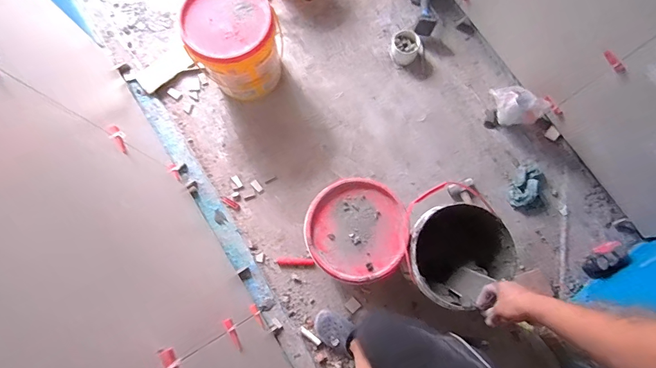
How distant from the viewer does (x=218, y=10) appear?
1.27m

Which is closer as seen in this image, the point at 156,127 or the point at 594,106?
the point at 594,106

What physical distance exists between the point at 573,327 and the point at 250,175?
1208 millimetres

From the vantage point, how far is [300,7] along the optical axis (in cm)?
167.7

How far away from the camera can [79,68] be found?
1218mm

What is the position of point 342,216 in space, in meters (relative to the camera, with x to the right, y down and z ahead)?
(0.045, 0.098, 1.121)

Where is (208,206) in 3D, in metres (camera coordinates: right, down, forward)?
(-0.458, 0.087, 1.434)

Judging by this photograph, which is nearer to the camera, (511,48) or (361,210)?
(361,210)

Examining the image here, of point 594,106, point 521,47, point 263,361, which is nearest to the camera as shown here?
point 263,361

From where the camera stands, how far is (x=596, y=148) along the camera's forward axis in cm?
135.6

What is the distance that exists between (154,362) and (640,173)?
5.111 feet

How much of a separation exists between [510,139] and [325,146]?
78.0cm

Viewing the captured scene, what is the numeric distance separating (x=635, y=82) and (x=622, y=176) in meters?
0.39

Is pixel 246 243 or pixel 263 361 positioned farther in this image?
pixel 246 243

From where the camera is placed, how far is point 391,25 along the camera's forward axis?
164.4 cm

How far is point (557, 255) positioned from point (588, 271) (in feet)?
0.37

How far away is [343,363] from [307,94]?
1058mm

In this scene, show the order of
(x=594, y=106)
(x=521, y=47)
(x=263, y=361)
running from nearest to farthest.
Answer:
(x=263, y=361), (x=594, y=106), (x=521, y=47)

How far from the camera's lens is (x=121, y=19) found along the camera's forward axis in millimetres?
1670

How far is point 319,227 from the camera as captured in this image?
3.615 ft

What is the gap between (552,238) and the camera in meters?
1.41

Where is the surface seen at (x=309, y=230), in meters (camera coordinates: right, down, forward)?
(-0.053, 0.137, 1.092)
